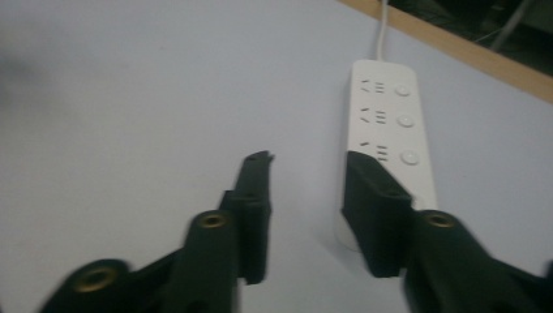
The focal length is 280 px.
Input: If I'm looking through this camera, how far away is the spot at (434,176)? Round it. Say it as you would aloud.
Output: twenty-six centimetres
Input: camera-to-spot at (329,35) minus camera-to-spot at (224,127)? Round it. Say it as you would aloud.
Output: eleven centimetres
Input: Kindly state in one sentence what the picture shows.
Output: The picture shows a dark two-fingered gripper above a pale surface on which a white power strip is lying.
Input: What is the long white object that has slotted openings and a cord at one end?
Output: A power strip.
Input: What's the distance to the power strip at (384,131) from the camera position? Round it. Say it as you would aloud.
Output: twenty-four centimetres
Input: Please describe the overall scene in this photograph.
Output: A white power strip with several sockets and round buttons lies on a pale, smooth surface, with its cord running toward a light brown edge at the top right. Two dark gripper fingers reach in from the bottom of the view, and the right-hand one partly covers the strip. The area beyond the edge of the surface is dark.
